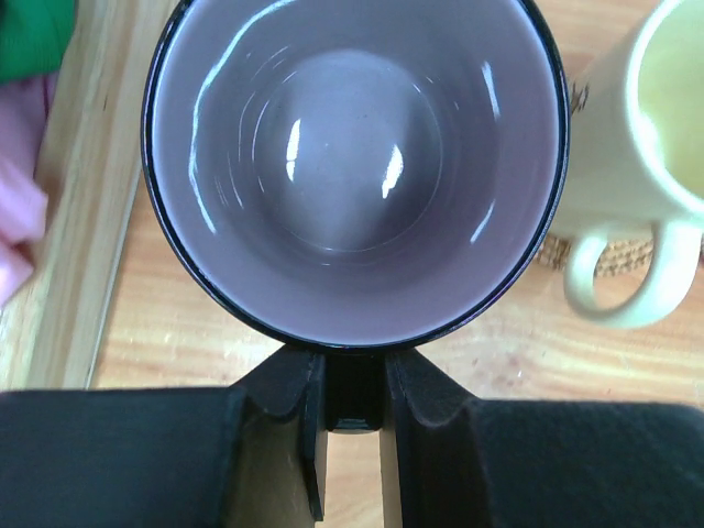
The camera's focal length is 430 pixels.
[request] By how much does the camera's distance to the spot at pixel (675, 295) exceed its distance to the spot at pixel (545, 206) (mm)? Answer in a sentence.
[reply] From the viewpoint, the spot at pixel (675, 295) is farther than the spot at pixel (545, 206) by approximately 48 mm.
